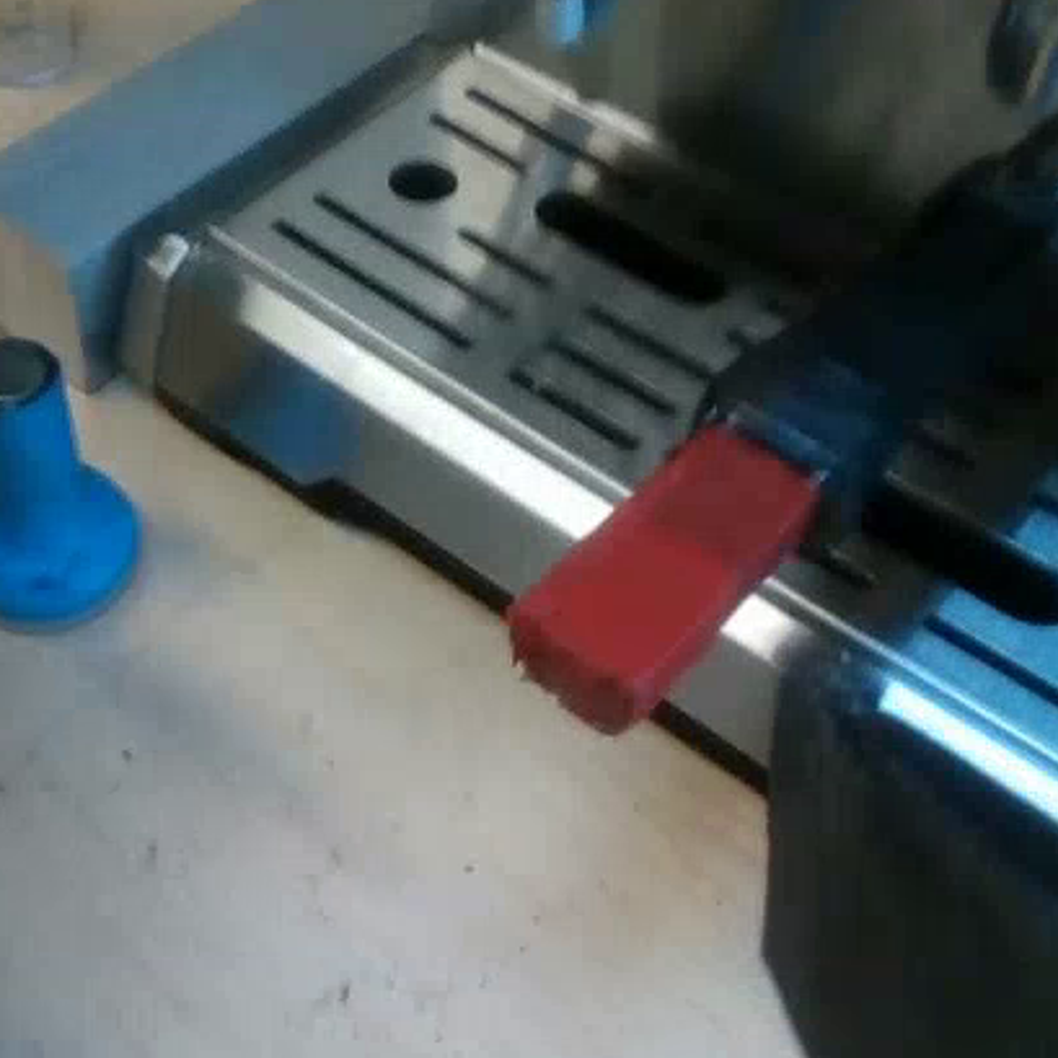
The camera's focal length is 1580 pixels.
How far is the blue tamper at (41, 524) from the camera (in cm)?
42.8
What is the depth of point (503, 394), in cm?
40.9
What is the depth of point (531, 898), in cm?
37.6
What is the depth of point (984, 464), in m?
0.392
